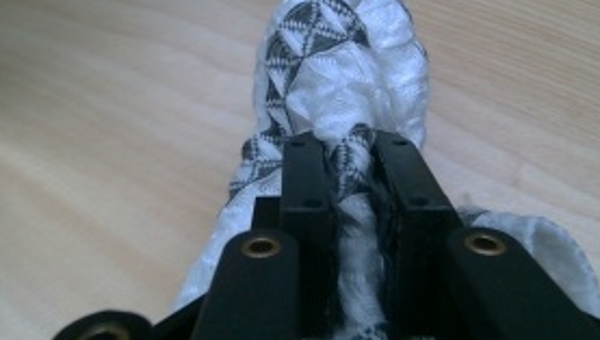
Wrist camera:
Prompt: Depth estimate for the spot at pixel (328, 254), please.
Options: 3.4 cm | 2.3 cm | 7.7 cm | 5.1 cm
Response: 7.7 cm

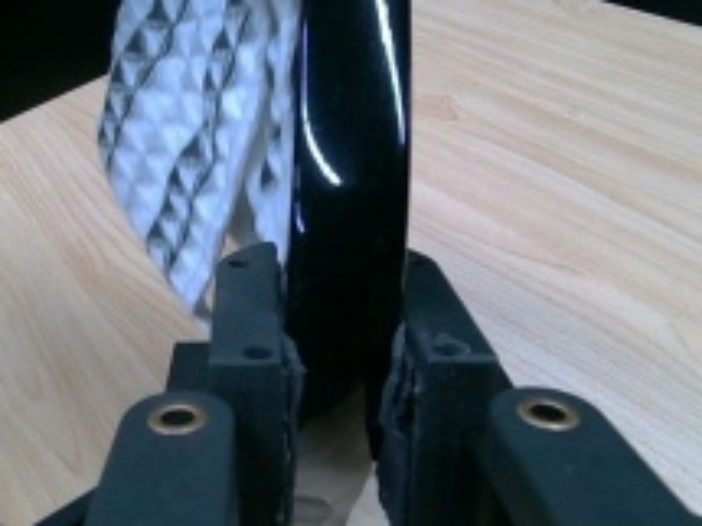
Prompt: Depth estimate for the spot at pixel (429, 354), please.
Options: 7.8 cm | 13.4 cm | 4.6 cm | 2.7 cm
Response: 7.8 cm

